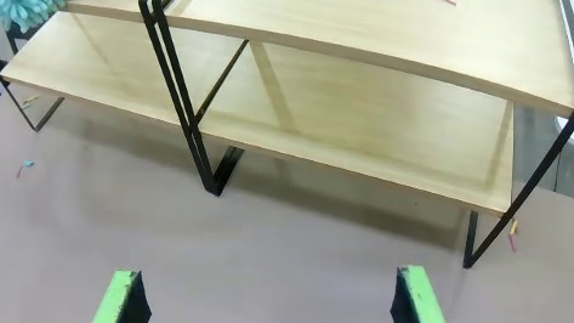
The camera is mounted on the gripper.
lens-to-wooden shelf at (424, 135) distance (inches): 20.2
